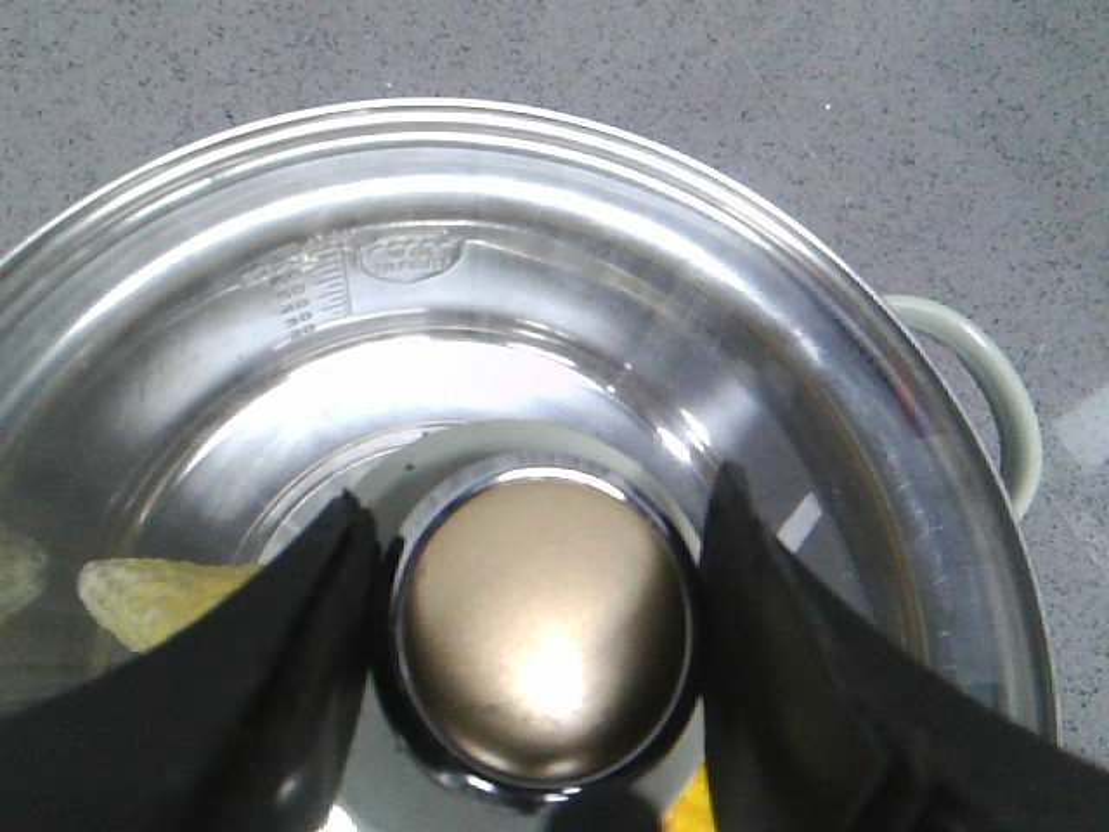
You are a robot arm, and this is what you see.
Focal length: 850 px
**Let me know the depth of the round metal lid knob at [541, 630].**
It's 10.4cm away.

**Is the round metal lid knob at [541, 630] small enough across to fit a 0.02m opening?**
no

